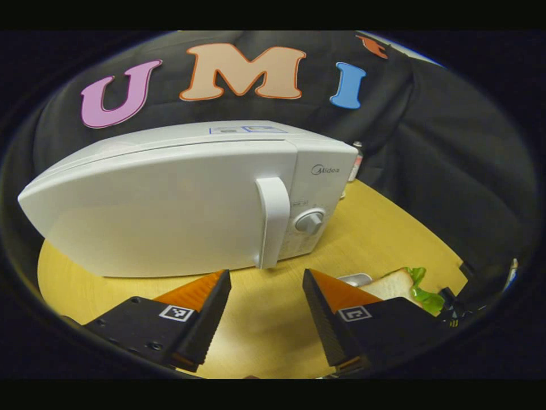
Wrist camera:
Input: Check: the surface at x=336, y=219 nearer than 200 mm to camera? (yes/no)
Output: no
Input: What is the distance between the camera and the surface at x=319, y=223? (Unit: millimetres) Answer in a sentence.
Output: The camera is separated from the surface at x=319, y=223 by 216 mm.
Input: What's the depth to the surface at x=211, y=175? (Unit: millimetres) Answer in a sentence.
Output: From where the picture was taken, the surface at x=211, y=175 is about 146 mm away.
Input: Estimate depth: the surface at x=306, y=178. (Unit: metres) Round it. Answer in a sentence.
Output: The distance between the lens and the surface at x=306, y=178 is 0.18 m.
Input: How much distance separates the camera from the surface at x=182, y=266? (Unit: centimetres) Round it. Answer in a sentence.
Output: The range from the camera to the surface at x=182, y=266 is 23 cm.
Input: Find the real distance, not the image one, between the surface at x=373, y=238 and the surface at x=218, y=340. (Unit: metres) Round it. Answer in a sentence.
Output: From the surface at x=373, y=238 to the surface at x=218, y=340 it is 0.39 m.
